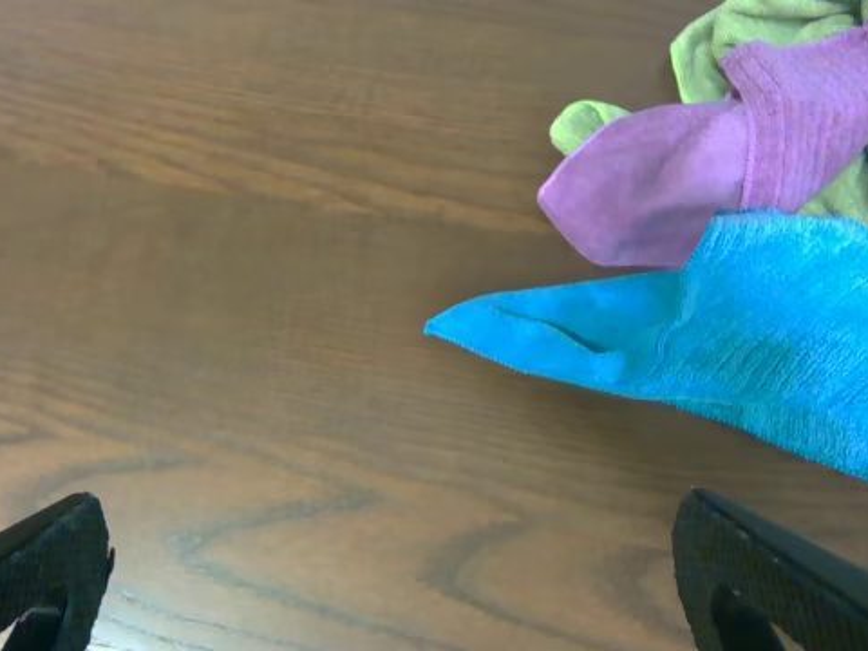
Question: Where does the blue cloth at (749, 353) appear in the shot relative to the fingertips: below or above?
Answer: The blue cloth at (749, 353) appears above the fingertips in the shot.

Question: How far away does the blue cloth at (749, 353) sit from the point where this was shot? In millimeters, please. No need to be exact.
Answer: It's roughly 334 mm from the lens.

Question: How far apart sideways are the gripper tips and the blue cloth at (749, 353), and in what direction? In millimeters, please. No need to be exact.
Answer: It comes to 209 mm to the right.

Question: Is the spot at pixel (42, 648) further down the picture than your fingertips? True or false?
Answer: True.

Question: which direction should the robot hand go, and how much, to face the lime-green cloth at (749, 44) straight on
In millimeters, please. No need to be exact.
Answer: It needs 228 mm to the right and 79 mm up.

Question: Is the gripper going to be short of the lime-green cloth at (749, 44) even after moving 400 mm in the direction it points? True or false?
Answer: False

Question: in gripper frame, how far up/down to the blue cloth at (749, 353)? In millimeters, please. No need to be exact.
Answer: The TCP, moving up or down in the end effector's frame to center on the blue cloth at (749, 353), needs to go 84 mm down.

